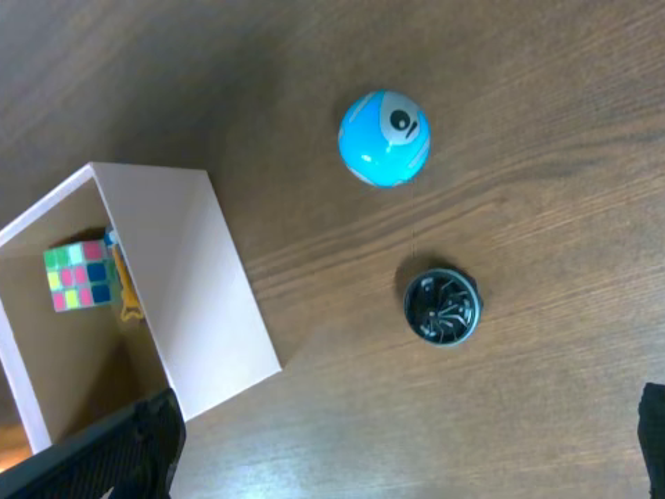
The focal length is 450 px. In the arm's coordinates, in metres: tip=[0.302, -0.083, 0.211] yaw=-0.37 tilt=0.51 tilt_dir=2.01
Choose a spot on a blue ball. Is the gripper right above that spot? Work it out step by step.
Blue ball: pixel (385, 130)
Where the gripper would land: (525, 274)
Error right in the image ≈ -0.077 m
Error up in the image ≈ 0.089 m
Image right, in the arm's axes = (cos(yaw), sin(yaw)) = (cos(-0.37), sin(-0.37)) = (0.932, -0.362)
Image up, in the arm's axes = (-sin(yaw), cos(yaw)) = (0.362, 0.932)
Move = error right × image right + error up × image up = -0.077 × (0.932, -0.362) + 0.089 × (0.362, 0.932) = (-0.040, 0.111) m
New position = tip + move = (0.302, -0.083) + (-0.040, 0.111) = (0.262, 0.028) m
Length of the move = √((-0.040)² + 0.111²) = 0.118 m
Lined up (within 0.02 m)? 0.118 ≥ 0.02, so no
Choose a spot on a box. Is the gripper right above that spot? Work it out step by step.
Box: pixel (87, 362)
Where the gripper would land: (525, 274)
Error right in the image ≈ -0.394 m
Error up in the image ≈ -0.104 m
Image right, in the arm's axes = (cos(yaw), sin(yaw)) = (cos(-0.37), sin(-0.37)) = (0.932, -0.362)
Image up, in the arm's axes = (-sin(yaw), cos(yaw)) = (0.362, 0.932)
Move = error right × image right + error up × image up = -0.394 × (0.932, -0.362) + (-0.104) × (0.362, 0.932) = (-0.405, 0.046) m
New position = tip + move = (0.302, -0.083) + (-0.405, 0.046) = (-0.103, -0.037) m
Length of the move = √((-0.405)² + 0.046²) = 0.408 m
Lined up (within 0.02 m)? 0.408 ≥ 0.02, so no
